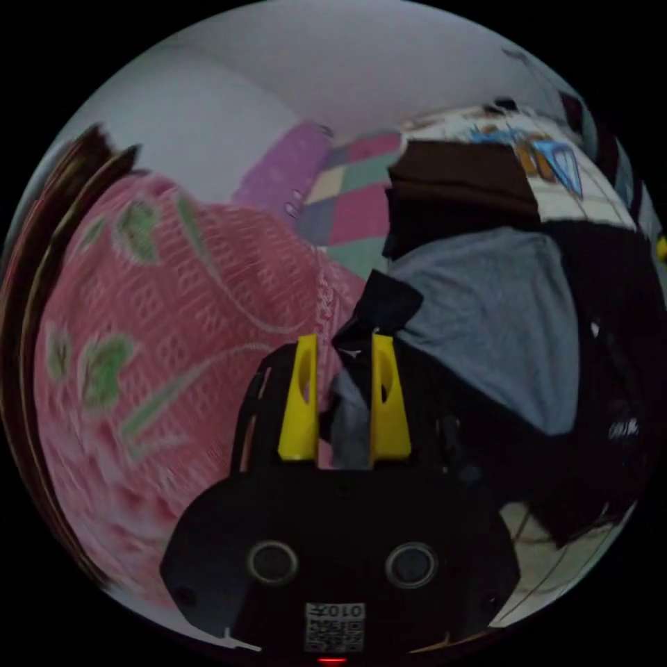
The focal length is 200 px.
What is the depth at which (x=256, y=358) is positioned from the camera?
30.4cm

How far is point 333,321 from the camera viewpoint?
1.489 ft

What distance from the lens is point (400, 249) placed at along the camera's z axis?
518 millimetres

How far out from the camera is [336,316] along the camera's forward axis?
46.0cm

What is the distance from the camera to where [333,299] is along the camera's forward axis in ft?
1.512

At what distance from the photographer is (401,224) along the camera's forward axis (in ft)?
1.621

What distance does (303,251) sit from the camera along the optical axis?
399 millimetres
